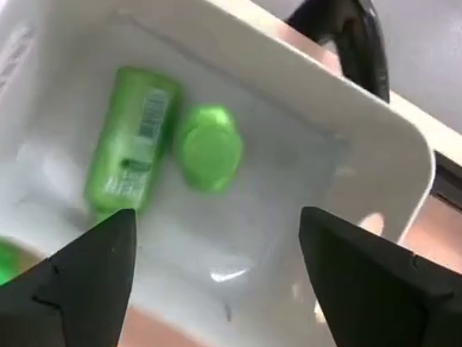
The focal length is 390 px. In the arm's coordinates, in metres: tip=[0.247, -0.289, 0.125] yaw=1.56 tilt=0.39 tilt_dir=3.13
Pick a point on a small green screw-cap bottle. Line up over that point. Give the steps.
Small green screw-cap bottle: at (210, 144)
Where the gripper would land: (204, 191)
Offset right in the picture: about -0.001 m
Offset up in the picture: about 0.024 m
Picture right, in the arm's axes = (cos(yaw), sin(yaw)) = (cos(1.56), sin(1.56)) = (0.011, 1.000)
Picture up, in the arm's axes = (-sin(yaw), cos(yaw)) = (-1.000, 0.011)
Move = offset right * picture right + offset up * picture up = -0.001 * (0.011, 1.000) + 0.024 * (-1.000, 0.011) = (-0.024, -0.001) m
Goal = tip + move = (0.247, -0.289) + (-0.024, -0.001) = (0.223, -0.290) m
Length of the move = sqrt((-0.024)^2 + (-0.001)^2) = 0.024 m
Lined up already (within 0.02 m)? 0.024 >= 0.02, so no
